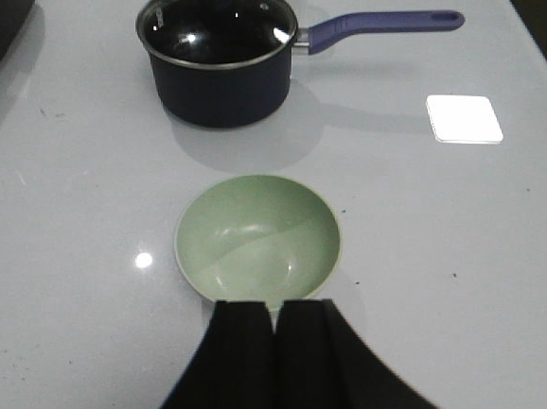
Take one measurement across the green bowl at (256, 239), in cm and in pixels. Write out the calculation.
Real size ≈ 13.5 cm
Edge pixels: (176, 228), (339, 253)
Size in the image = √((339 - 176)² + (253 - 228)²) = 165 px
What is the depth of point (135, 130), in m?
0.529
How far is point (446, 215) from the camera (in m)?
0.463
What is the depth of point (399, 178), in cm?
49.3
